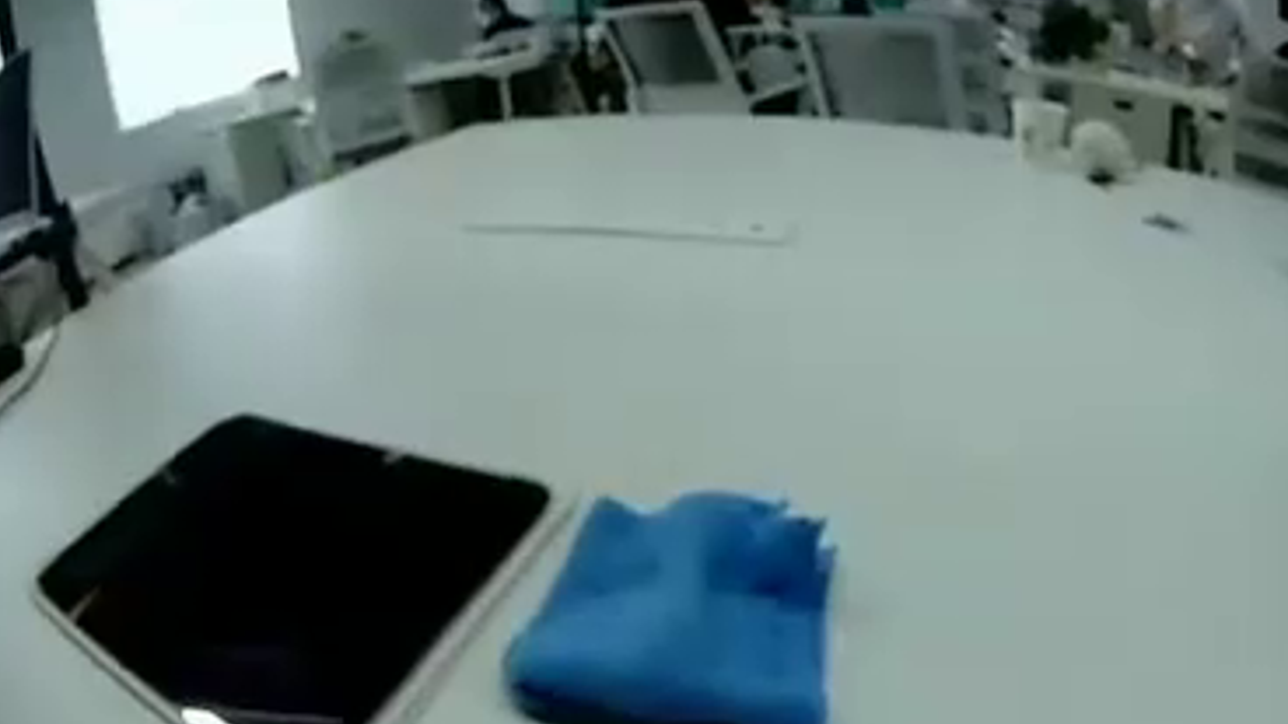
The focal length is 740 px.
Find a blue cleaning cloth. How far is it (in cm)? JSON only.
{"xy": [680, 624], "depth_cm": 21.0}
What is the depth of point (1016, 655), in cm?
20.7
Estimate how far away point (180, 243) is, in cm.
407.5
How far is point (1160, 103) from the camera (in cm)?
186.6
